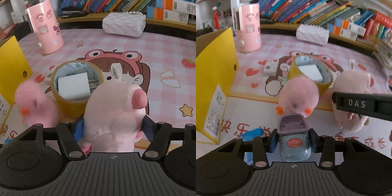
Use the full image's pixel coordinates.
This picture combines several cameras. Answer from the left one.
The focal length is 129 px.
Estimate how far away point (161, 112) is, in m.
0.19
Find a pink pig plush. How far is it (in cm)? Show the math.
Pixel: (116, 109)
Opposite edges: (84, 112), (142, 121)
Size in pixels = sqrt((142 - 84)^2 + (121 - 112)^2) = 59 px
True size ≈ 5.5 cm
Depth = focal length * true size / size in pixels = 129 * 5.5 / 59 = 12.0 cm
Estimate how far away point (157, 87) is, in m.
0.22
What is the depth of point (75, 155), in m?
0.06
